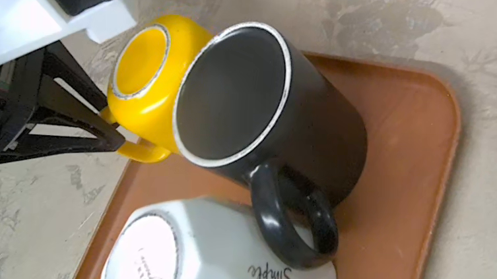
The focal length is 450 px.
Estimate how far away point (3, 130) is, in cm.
24.7
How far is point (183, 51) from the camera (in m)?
0.281
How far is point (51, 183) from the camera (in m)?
0.462
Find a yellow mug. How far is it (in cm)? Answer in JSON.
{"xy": [151, 65], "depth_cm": 28.2}
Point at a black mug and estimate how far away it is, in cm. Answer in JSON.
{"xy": [265, 126], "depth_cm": 21.5}
